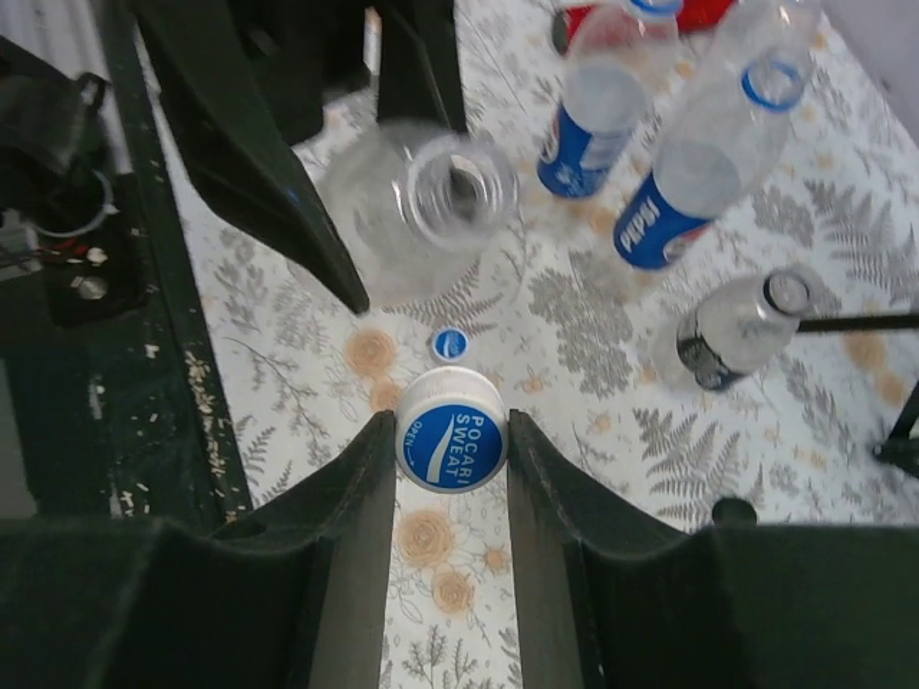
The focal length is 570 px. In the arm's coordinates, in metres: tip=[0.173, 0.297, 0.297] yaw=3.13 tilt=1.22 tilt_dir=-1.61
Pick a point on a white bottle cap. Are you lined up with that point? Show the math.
White bottle cap: at (451, 427)
Spot straight below the gripper: (454, 423)
Offset right in the image ≈ -0.002 m
Offset up in the image ≈ -0.004 m
Image right, in the arm's axes = (cos(yaw), sin(yaw)) = (cos(3.13), sin(3.13)) = (-1.000, 0.012)
Image up, in the arm's axes = (-sin(yaw), cos(yaw)) = (-0.012, -1.000)
Move = offset right · image right + offset up · image up = -0.002 · (-1.000, 0.012) + (-0.004) · (-0.012, -1.000) = (0.002, 0.004) m
Target = tip + move = (0.173, 0.297) + (0.002, 0.004) = (0.175, 0.301) m
Length of the move = √(0.002² + 0.004²) = 0.004 m
Lined up (within 0.02 m)? 0.004 < 0.02, so yes
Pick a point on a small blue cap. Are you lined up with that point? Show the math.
Small blue cap: at (451, 343)
Spot straight below the gripper: (454, 423)
Offset right in the image ≈ 0.017 m
Offset up in the image ≈ 0.122 m
Image right, in the arm's axes = (cos(yaw), sin(yaw)) = (cos(3.13), sin(3.13)) = (-1.000, 0.012)
Image up, in the arm's axes = (-sin(yaw), cos(yaw)) = (-0.012, -1.000)
Move = offset right · image right + offset up · image up = 0.017 · (-1.000, 0.012) + 0.122 · (-0.012, -1.000) = (-0.018, -0.122) m
Target = tip + move = (0.173, 0.297) + (-0.018, -0.122) = (0.155, 0.175) m
Length of the move = √((-0.018)² + (-0.122)²) = 0.123 m
Lined up (within 0.02 m)? 0.123 ≥ 0.02, so no
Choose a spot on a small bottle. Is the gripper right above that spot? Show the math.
Small bottle: at (733, 330)
Spot straight below the gripper: (454, 423)
Offset right in the image ≈ 0.192 m
Offset up in the image ≈ 0.104 m
Image right, in the arm's axes = (cos(yaw), sin(yaw)) = (cos(3.13), sin(3.13)) = (-1.000, 0.012)
Image up, in the arm's axes = (-sin(yaw), cos(yaw)) = (-0.012, -1.000)
Move = offset right · image right + offset up · image up = 0.192 · (-1.000, 0.012) + 0.104 · (-0.012, -1.000) = (-0.193, -0.102) m
Target = tip + move = (0.173, 0.297) + (-0.193, -0.102) = (-0.020, 0.195) m
Length of the move = √((-0.193)² + (-0.102)²) = 0.218 m
Lined up (within 0.02 m)? 0.218 ≥ 0.02, so no
